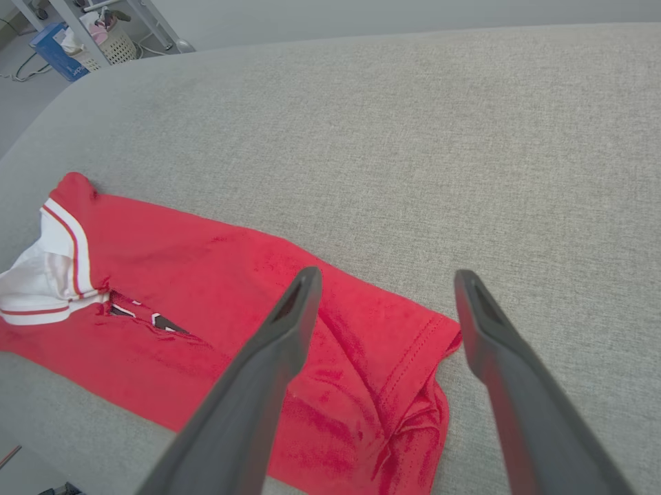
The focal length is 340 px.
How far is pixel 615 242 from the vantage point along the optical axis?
0.181m

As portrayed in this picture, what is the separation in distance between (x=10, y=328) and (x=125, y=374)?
166mm

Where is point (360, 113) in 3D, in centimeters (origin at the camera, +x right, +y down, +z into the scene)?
(2.7, -12.2, 30.5)

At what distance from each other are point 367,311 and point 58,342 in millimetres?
275

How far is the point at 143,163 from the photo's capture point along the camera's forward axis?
38.5 cm

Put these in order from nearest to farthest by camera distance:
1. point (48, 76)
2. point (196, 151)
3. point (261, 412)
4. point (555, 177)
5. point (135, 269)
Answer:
point (261, 412) < point (555, 177) < point (135, 269) < point (196, 151) < point (48, 76)

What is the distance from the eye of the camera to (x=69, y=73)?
5.444 feet

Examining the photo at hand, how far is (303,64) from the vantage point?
0.380m

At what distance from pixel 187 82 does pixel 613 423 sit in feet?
1.739

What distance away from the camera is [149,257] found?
289mm

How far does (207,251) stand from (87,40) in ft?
4.357

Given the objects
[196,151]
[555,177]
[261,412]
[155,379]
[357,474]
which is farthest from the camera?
[196,151]

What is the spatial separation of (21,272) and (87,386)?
0.471ft

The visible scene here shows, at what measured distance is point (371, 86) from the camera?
0.319 m

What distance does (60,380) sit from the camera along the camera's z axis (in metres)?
0.311

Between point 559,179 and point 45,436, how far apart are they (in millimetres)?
450

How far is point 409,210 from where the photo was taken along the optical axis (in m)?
0.239

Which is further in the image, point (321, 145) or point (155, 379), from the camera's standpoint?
point (321, 145)

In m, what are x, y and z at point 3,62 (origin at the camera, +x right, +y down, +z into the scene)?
(-2.140, -1.217, 2.340)

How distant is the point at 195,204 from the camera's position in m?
0.323

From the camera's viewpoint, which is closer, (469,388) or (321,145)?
(469,388)

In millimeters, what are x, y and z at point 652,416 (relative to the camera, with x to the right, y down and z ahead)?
(157, 84, 143)

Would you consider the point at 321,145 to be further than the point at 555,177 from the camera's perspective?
Yes
